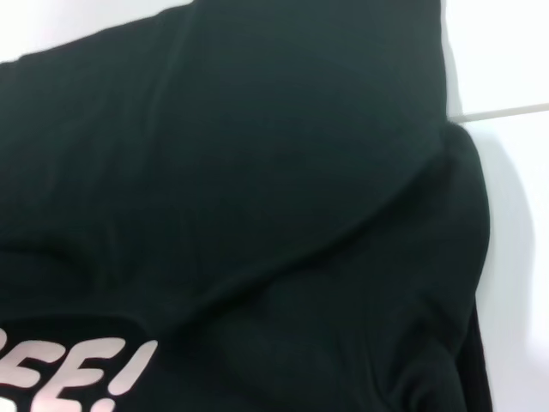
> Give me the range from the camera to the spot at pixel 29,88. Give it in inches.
Around 19.9 in.
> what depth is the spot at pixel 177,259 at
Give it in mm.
Around 326 mm.
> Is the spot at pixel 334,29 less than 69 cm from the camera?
Yes.
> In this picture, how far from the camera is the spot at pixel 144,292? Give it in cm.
Around 31.9 cm.
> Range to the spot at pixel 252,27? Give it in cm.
Around 43.2 cm.
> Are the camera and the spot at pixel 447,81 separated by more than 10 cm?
Yes.
